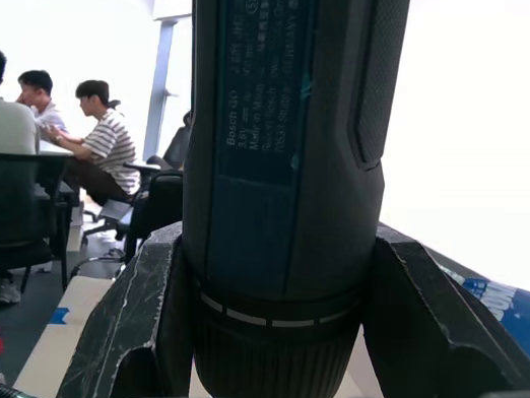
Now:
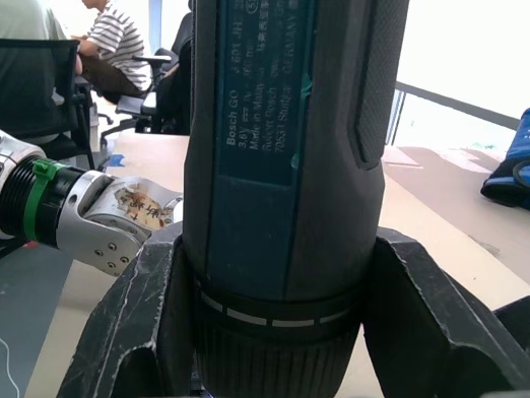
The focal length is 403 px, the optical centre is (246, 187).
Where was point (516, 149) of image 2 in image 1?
hidden
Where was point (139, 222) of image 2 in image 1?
out of view
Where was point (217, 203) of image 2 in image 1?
on the gripper
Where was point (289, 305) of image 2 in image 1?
on the gripper
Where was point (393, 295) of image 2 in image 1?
on the gripper
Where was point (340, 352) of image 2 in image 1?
on the gripper
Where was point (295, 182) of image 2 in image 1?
moved
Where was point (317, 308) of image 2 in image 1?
on the gripper
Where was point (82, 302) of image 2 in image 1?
out of view
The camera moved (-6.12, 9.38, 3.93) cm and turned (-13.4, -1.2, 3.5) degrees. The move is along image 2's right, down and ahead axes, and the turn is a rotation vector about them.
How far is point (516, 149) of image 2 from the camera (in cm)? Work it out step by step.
Match in image 1: hidden, so can't triangulate
Depth ≈ 58.6 cm
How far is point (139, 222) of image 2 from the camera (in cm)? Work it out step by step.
Match in image 1: out of view, so can't triangulate
Depth ≈ 25.2 cm
